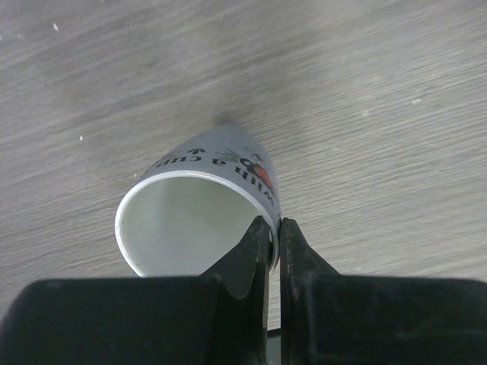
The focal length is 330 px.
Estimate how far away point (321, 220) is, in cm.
25.9
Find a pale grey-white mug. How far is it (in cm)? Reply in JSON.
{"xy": [192, 204], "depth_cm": 17.4}
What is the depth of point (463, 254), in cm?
26.8
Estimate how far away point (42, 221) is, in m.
0.267
